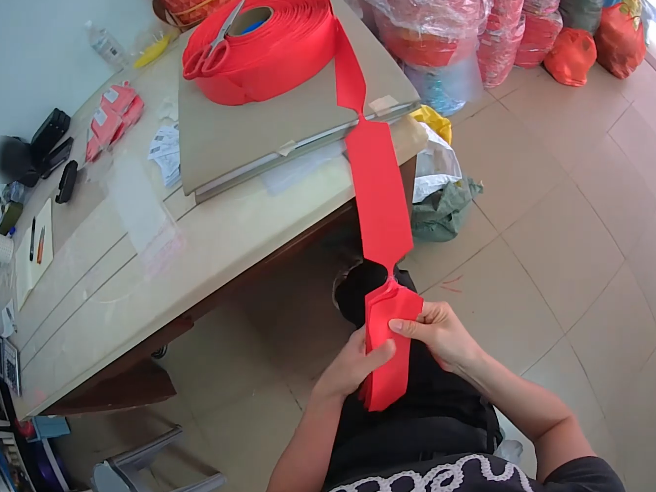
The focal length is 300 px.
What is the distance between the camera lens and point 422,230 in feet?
3.050

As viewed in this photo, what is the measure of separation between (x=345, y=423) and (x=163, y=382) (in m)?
1.043

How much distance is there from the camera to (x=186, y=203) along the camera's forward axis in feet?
1.363

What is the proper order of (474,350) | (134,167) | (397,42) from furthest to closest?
(397,42)
(134,167)
(474,350)

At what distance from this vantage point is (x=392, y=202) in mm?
337

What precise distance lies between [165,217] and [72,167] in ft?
1.321

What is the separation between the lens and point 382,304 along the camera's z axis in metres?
0.322

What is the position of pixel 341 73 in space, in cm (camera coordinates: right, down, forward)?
(1.9, -24.1, 37.5)

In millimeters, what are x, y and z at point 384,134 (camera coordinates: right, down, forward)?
(68, -131, 337)

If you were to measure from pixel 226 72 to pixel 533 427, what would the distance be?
0.624 m

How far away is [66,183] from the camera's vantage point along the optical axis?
20.30 inches

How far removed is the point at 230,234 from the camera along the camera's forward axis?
38.6cm

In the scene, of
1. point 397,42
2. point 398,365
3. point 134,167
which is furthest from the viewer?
point 397,42

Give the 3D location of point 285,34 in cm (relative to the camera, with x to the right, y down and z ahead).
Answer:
(-6.0, -29.0, 33.8)

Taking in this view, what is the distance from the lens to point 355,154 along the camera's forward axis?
362 millimetres

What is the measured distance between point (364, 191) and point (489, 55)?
4.013 ft

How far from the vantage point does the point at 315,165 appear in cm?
38.8

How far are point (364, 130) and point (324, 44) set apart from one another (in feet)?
0.506

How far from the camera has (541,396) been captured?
0.898 feet

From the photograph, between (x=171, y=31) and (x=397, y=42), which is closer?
(x=171, y=31)

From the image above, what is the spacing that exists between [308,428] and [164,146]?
49.2 cm

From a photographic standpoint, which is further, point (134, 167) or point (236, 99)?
point (134, 167)

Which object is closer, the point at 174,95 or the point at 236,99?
the point at 236,99
